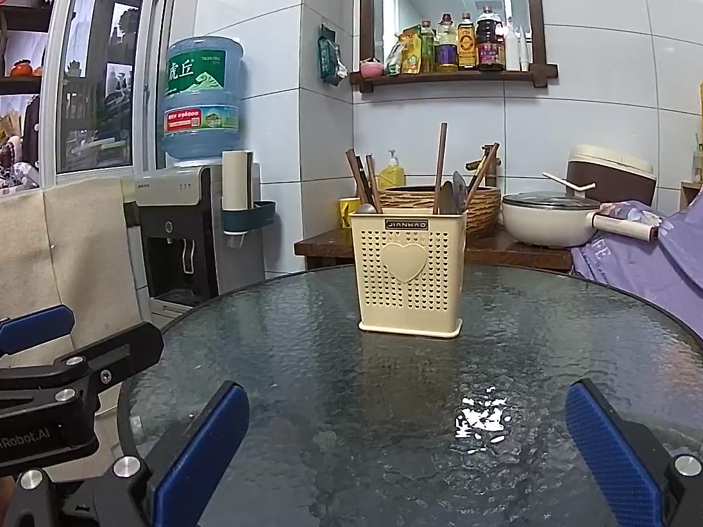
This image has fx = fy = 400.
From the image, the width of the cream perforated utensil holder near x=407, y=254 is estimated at 13.4 cm.
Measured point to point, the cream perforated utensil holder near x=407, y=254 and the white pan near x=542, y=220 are 60.3 cm apart.
